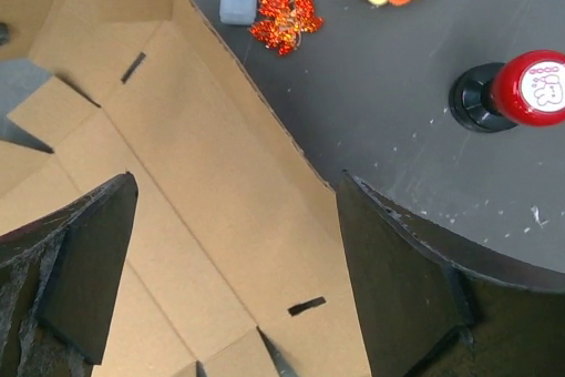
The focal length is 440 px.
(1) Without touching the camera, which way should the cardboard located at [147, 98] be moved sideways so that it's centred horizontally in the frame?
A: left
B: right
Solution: B: right
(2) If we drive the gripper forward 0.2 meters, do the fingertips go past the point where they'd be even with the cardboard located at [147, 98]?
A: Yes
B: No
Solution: A: Yes
